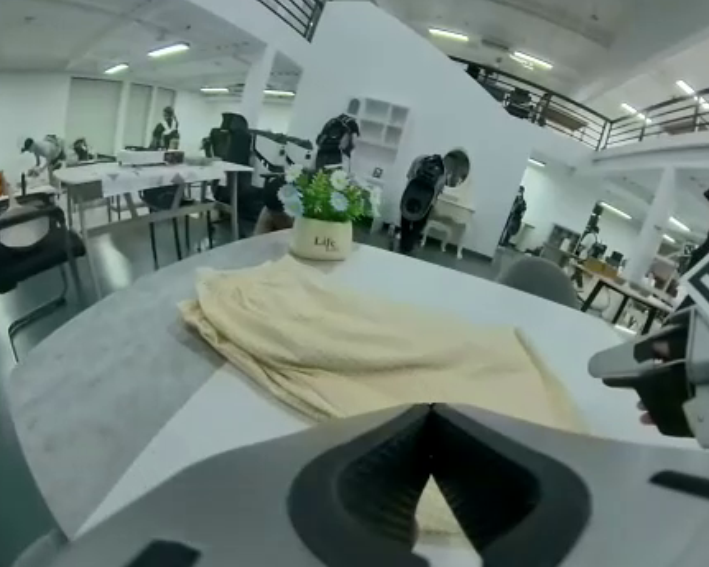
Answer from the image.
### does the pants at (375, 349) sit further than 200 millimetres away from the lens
Yes

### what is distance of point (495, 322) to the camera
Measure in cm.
40.9 centimetres

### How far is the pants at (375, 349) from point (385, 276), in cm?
25.7 centimetres

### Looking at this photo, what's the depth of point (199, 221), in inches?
106.6 inches

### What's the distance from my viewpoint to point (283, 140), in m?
3.284 metres

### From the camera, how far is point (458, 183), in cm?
345.9 centimetres

